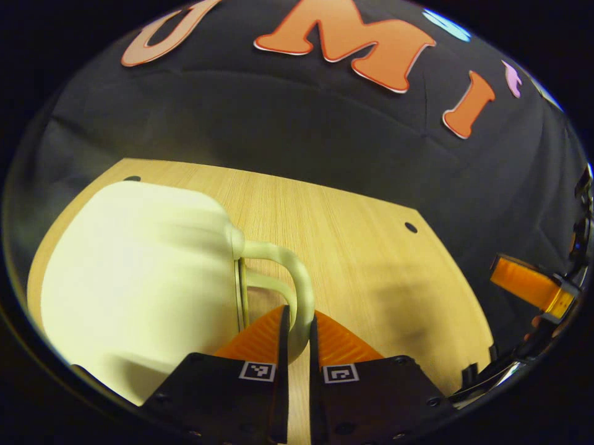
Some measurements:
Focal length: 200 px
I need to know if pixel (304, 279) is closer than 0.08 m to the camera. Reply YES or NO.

NO.

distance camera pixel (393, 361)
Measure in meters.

About 0.062 m.

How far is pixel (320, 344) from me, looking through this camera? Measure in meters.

About 0.093 m.

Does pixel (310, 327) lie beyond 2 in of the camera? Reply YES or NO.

YES.

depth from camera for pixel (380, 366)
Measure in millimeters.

About 61 mm.

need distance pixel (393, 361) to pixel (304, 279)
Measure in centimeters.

About 9.9 cm.

